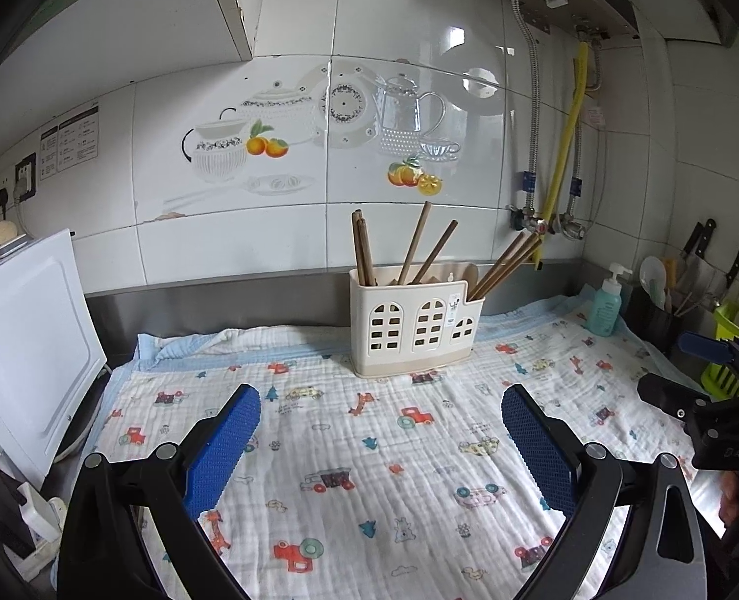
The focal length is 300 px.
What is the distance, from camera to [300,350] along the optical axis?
0.467 meters

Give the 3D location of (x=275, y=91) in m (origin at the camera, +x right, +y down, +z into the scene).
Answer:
(-0.145, -0.313, 0.359)

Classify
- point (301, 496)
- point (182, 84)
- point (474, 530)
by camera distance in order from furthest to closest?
point (182, 84) > point (301, 496) > point (474, 530)

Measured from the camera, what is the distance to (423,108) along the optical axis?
16.75 inches

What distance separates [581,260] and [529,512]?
2.172 ft

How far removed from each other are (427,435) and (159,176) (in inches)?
21.00

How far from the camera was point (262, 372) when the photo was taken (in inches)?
16.35

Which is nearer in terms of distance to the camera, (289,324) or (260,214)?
(260,214)

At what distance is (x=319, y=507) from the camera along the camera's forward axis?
9.27 inches

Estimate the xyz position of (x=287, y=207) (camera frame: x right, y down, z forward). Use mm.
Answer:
(-129, -143, 445)

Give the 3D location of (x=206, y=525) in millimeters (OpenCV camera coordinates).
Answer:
(-158, 213, 194)

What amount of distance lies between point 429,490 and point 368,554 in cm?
9.3

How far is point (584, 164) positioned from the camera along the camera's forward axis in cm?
54.0

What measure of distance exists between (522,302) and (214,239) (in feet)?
2.064

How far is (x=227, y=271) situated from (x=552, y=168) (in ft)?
2.228

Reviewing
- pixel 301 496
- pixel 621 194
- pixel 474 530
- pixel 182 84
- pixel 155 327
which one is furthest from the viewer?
pixel 621 194

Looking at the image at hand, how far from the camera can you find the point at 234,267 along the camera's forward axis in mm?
459

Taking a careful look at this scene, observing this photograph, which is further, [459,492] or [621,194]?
[621,194]

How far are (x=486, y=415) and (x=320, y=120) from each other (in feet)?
1.572

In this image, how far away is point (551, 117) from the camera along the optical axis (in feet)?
1.560

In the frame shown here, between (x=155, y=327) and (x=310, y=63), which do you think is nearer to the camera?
(x=310, y=63)

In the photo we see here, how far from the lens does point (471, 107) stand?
0.438 m

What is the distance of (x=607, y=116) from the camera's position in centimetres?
46.3
